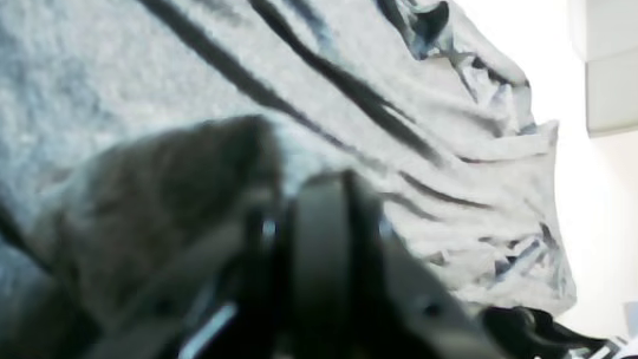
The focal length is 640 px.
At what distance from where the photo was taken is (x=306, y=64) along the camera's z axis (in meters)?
0.425

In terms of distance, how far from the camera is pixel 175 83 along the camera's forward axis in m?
0.338

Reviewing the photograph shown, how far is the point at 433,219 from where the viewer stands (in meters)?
0.527

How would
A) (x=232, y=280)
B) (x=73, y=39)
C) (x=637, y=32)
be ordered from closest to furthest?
(x=232, y=280)
(x=73, y=39)
(x=637, y=32)

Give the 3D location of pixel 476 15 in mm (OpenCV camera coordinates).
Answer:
(151, -156, 644)

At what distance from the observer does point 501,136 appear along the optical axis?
0.652m

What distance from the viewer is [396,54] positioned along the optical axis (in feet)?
1.701

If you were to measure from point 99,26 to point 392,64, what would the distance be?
26.1 cm

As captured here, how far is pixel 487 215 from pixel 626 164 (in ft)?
1.601

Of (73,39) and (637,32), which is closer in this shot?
(73,39)

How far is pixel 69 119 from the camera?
0.286m

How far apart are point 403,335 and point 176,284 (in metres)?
0.033

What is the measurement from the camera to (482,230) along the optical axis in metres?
0.588

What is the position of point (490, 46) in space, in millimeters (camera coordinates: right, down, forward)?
(164, -125, 636)

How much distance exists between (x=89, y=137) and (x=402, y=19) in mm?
305

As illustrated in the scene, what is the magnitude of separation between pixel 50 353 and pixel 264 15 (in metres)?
0.238

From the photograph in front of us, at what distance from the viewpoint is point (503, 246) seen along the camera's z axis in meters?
0.616

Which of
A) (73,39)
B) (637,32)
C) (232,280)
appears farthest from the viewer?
(637,32)

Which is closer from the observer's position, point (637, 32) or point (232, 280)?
point (232, 280)

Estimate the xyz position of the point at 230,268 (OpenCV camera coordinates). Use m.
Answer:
(-0.013, 0.013, 0.094)

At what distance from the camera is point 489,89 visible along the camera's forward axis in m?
0.644

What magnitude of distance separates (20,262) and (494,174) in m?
0.476
